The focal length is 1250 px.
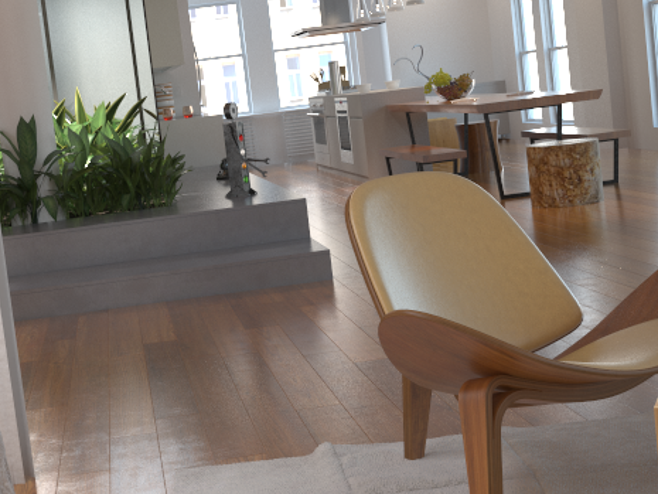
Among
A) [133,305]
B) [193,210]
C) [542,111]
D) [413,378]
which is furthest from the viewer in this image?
[542,111]

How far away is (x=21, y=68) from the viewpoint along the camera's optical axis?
23.4 feet

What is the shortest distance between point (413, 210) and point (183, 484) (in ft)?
3.02

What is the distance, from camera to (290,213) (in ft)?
22.5

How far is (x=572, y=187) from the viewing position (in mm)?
8245

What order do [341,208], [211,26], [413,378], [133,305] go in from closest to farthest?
[413,378]
[133,305]
[341,208]
[211,26]

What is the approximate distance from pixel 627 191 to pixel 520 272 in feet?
19.2

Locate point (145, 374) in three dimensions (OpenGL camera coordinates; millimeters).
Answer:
(-678, -470, -4595)

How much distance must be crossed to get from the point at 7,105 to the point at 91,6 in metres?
4.46

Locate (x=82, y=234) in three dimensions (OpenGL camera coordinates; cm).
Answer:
(-133, 7, -668)

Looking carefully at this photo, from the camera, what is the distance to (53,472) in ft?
11.4

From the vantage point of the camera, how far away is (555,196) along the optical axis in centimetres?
828

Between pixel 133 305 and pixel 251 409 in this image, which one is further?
pixel 133 305

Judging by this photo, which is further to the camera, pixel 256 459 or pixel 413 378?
pixel 256 459

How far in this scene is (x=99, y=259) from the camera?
671 cm

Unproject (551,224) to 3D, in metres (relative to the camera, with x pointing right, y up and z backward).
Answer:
(1.29, 0.13, -7.51)

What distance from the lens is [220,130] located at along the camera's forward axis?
36.3ft

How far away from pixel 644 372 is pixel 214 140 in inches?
345

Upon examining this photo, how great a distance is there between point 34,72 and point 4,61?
18 cm

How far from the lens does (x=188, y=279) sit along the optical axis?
621 cm

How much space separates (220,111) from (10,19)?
360 inches

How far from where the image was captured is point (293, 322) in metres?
5.32

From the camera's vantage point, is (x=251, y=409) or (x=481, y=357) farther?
(x=251, y=409)
